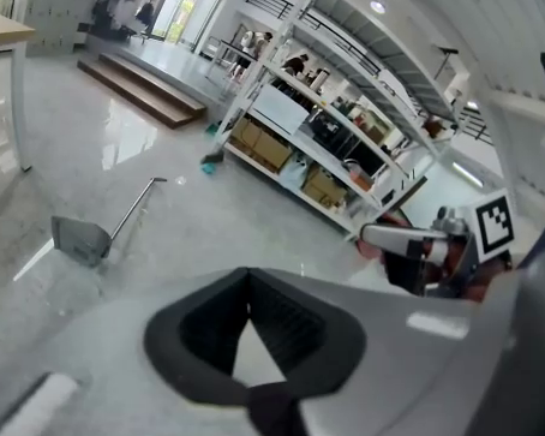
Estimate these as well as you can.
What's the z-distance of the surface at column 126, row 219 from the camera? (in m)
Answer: 0.73 meters
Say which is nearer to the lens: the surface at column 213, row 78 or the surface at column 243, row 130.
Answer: The surface at column 243, row 130
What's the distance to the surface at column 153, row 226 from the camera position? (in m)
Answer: 0.86 meters
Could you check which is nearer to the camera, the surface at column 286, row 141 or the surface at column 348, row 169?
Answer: The surface at column 286, row 141
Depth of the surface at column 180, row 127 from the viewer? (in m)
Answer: 1.56 meters
